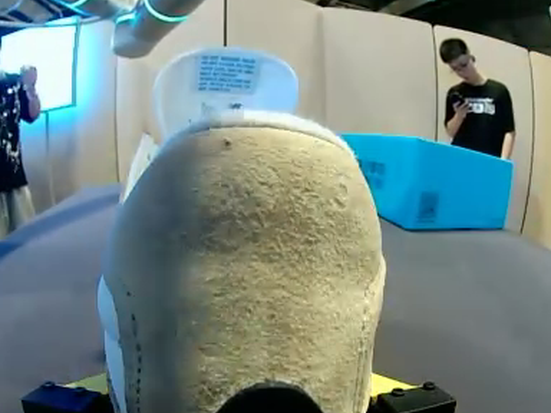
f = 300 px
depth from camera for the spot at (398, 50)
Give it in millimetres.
1763 millimetres

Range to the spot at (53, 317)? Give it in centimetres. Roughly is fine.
17 centimetres

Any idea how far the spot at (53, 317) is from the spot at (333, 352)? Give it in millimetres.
216 millimetres

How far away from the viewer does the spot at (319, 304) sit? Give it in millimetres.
59 millimetres

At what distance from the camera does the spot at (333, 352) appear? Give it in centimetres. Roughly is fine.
6 centimetres

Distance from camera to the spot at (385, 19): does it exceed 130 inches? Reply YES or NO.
NO

